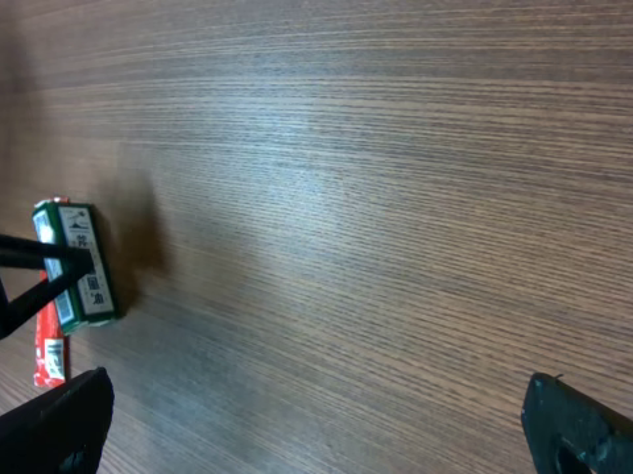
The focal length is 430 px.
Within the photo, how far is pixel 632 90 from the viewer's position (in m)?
0.168

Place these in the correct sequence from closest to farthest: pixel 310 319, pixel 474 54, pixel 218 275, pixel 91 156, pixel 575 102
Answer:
pixel 575 102
pixel 474 54
pixel 310 319
pixel 218 275
pixel 91 156

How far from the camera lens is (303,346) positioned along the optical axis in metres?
0.240

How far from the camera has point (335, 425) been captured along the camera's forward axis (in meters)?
0.230

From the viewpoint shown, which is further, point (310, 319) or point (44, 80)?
point (44, 80)

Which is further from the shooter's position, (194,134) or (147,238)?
(147,238)

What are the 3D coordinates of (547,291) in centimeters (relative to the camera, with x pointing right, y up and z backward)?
(9.9, -2.3, -18.2)

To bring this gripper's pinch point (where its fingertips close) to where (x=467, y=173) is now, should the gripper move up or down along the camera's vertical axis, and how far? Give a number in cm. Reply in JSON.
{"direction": "up", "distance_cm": 6.4}

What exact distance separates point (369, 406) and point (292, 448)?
57 mm

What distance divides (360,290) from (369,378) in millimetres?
46

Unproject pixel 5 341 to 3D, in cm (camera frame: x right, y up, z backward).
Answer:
(-28.9, -9.8, -39.5)

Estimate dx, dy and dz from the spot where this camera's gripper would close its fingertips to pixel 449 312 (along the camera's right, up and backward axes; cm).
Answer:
(6.3, -0.1, -10.7)

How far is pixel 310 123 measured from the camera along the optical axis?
0.786ft

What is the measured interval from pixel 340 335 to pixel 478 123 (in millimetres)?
126

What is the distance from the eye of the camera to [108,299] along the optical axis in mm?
308

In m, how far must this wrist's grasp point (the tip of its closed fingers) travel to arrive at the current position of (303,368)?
0.150

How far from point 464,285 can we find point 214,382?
0.550ft

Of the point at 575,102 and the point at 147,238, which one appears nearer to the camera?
the point at 575,102

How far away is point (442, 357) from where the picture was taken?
7.99 inches

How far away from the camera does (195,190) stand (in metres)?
0.281

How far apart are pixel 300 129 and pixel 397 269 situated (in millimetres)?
96

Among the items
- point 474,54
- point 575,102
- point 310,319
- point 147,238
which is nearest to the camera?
point 575,102

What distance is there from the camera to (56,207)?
0.312 metres

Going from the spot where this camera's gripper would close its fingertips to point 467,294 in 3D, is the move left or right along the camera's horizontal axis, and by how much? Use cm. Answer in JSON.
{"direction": "right", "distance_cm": 7.0}

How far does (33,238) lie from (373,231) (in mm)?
319

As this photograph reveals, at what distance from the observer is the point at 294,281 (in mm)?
243

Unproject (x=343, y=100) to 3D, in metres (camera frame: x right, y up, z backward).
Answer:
(0.015, 0.073, -0.230)
